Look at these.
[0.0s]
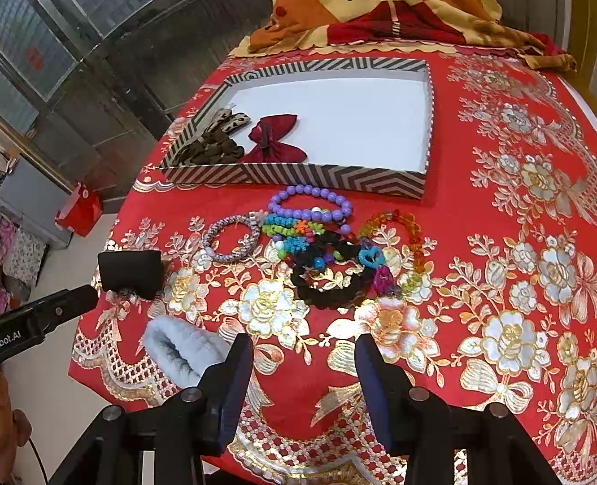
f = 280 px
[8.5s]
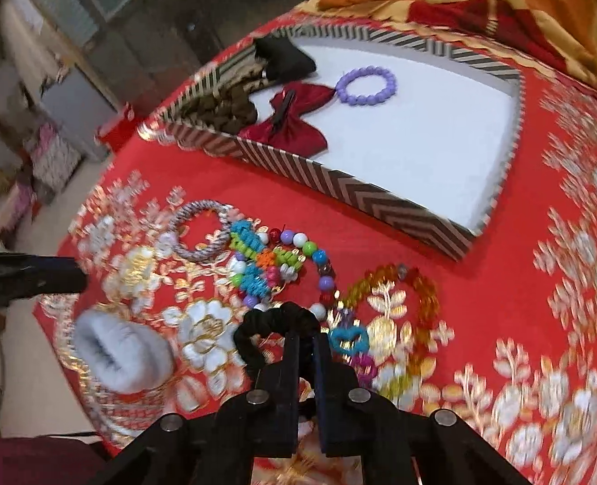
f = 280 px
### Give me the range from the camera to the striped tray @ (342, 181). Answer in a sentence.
The striped tray @ (342, 181) sits about 16.1 cm away.

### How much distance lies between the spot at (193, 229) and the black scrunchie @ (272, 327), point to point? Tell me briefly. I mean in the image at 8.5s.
Roughly 12.5 cm in a straight line.

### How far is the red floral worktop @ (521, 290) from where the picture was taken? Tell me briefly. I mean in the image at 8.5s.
Somewhere near 13.1 cm.

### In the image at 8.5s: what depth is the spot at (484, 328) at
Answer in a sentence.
It's roughly 12.9 cm from the lens.

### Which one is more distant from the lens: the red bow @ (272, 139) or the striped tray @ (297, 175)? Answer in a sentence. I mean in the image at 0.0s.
The red bow sits farther back.

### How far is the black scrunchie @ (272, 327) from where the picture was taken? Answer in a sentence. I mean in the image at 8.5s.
The depth is 13.6 cm.

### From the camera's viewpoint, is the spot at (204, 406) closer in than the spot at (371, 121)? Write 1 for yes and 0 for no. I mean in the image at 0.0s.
1

